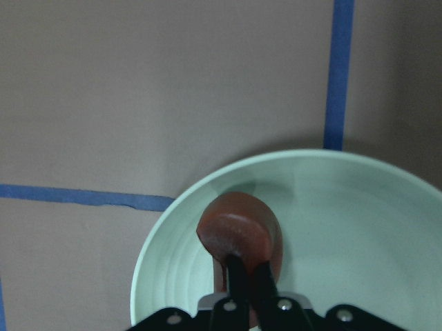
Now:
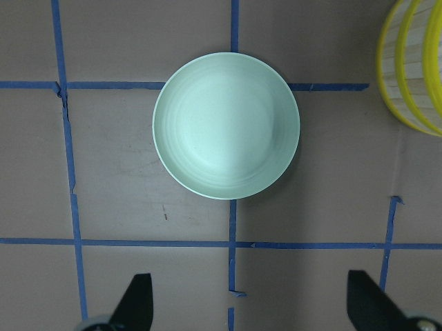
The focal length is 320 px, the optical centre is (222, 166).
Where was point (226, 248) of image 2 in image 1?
out of view
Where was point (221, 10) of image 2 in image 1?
[305, 38]
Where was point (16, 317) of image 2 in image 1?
out of view
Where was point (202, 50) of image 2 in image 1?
[254, 133]
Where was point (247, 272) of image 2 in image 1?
out of view
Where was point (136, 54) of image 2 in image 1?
[110, 136]
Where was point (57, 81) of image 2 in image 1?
out of view
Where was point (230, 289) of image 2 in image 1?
out of view
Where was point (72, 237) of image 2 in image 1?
out of view
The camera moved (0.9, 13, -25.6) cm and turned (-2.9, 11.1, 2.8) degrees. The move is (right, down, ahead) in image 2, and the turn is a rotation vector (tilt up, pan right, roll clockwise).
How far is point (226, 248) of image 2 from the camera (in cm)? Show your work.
Same point in image 1: out of view, so can't triangulate
Depth ≈ 50.3 cm
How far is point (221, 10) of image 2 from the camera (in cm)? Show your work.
Same point in image 1: (305, 38)
Lens distortion: small
Corrected for the turn = (305, 38) rotated by (2.9, -11.1, -2.8) degrees = (236, 20)
Parallax in x = 236 - 221 = 15 px
Pixels from centre = 236 - 222 = 14 px
Depth = (focal length · move right - pixels from centre · move ahead) / parallax = (320 · 0.9 - 14 · (-25.6)) / 15 = (288 - (-358.4)) / 15 = 646.4 / 15 = 43.1 cm
